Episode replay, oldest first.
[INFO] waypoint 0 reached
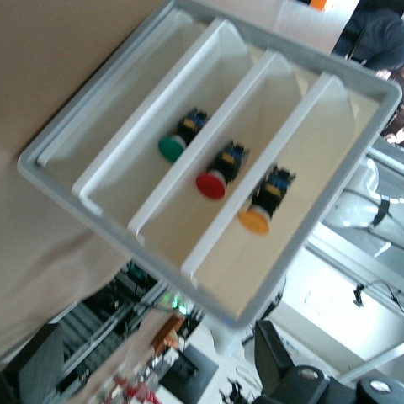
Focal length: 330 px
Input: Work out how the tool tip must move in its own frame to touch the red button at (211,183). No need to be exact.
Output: Head 45 mm right, 68 mm up and 232 mm forward.
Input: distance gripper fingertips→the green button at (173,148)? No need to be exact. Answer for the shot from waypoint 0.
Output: approx 272 mm
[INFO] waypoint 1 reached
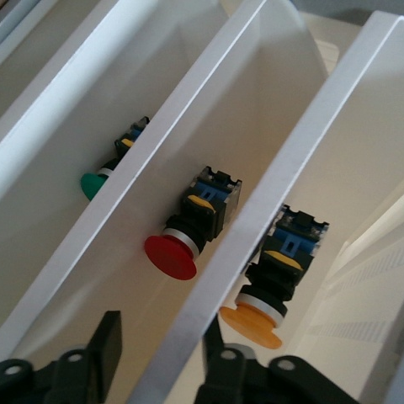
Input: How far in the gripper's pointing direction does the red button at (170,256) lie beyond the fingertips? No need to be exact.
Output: Roughly 51 mm ahead of the tips.
